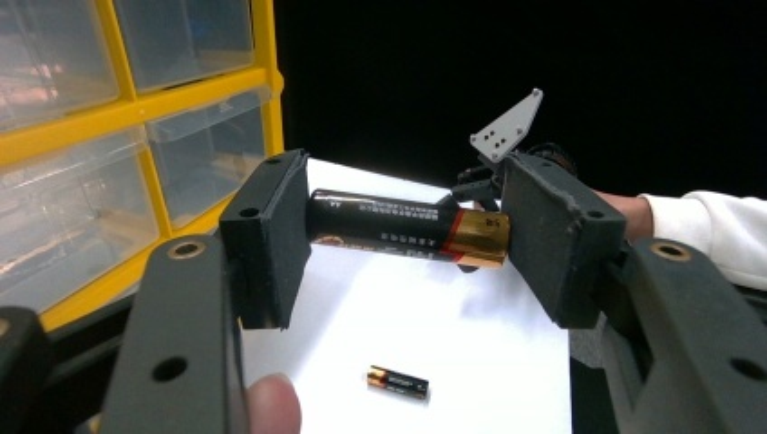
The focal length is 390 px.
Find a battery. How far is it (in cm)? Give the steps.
Pixel: (362, 221)
Edge pixels: (404, 253), (411, 201)
Span in pixels = sqrt((411 - 404)^2 + (253 - 201)^2) = 52 px
Physical span ≈ 1.6 cm
Distance = focal length * physical span / span in pixels = 390 * 1.6 / 52 = 12.0 cm
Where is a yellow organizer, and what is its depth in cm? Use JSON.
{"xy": [142, 122], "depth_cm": 22.8}
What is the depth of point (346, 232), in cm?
11.7
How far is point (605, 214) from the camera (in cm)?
8.1
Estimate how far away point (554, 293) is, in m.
0.088
